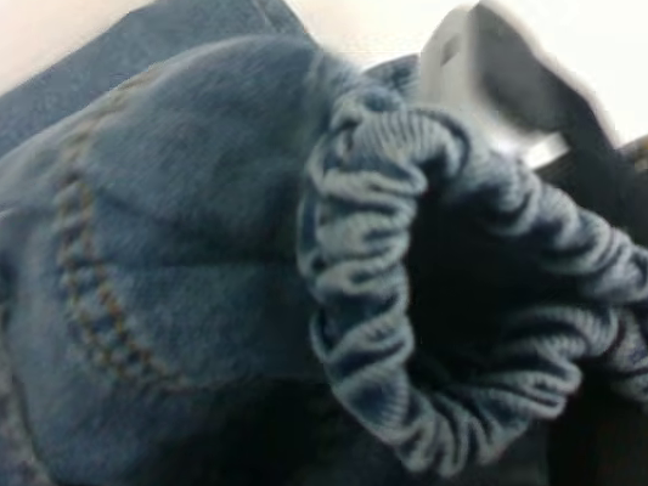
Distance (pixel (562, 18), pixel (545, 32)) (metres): 0.023
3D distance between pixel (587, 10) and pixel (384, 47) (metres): 0.207
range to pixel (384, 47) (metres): 0.401
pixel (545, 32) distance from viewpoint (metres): 0.493
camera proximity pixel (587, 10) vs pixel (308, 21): pixel (308, 21)
